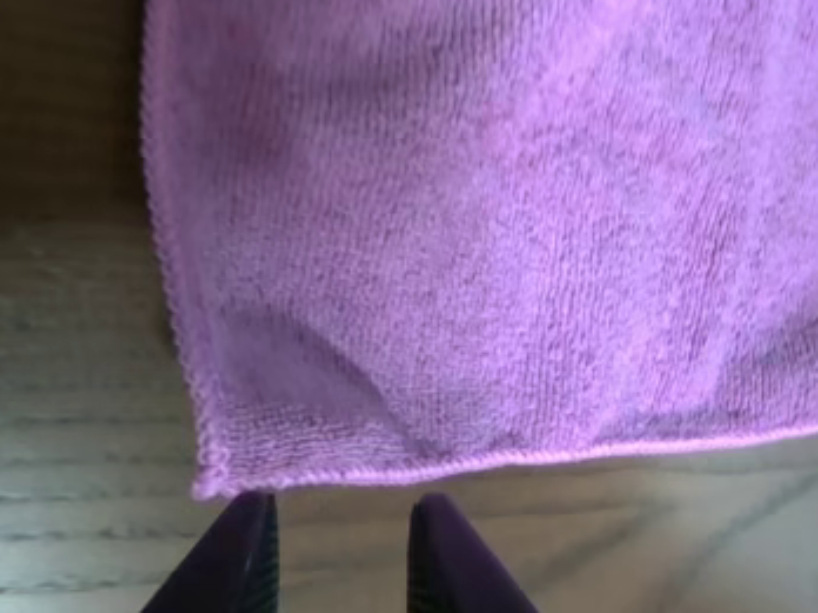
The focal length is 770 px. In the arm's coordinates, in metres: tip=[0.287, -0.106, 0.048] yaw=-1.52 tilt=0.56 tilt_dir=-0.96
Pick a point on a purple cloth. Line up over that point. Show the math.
Purple cloth: at (609, 104)
Spot straight below the gripper: (221, 423)
Offset right in the image ~ 0.104 m
Offset up in the image ~ 0.056 m
Image right, in the arm's axes = (cos(yaw), sin(yaw)) = (cos(-1.52), sin(-1.52)) = (0.051, -0.999)
Image up, in the arm's axes = (-sin(yaw), cos(yaw)) = (0.999, 0.051)
Move = offset right * image right + offset up * image up = 0.104 * (0.051, -0.999) + 0.056 * (0.999, 0.051) = (0.061, -0.101) m
New position = tip + move = (0.287, -0.106) + (0.061, -0.101) = (0.348, -0.207) m
Length of the move = sqrt(0.061**2 + (-0.101)**2) = 0.118 m
Lined up to begin with (within 0.02 m)? 0.118 >= 0.02, so no
